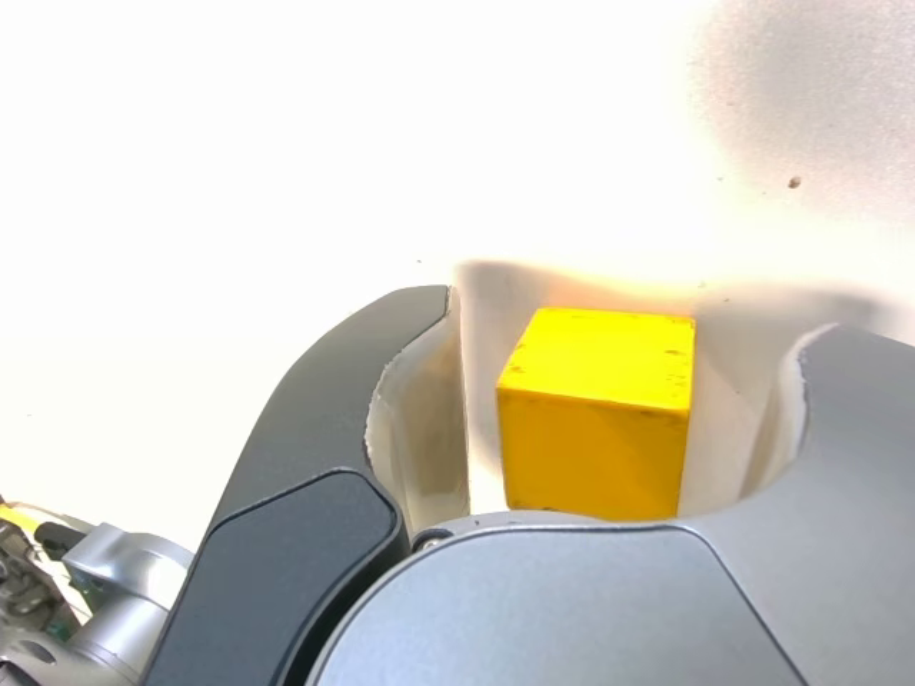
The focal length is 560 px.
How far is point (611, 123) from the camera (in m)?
0.126
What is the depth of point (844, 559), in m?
0.055
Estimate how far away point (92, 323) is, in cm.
24.2
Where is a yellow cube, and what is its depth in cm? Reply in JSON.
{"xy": [595, 385], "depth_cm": 11.5}
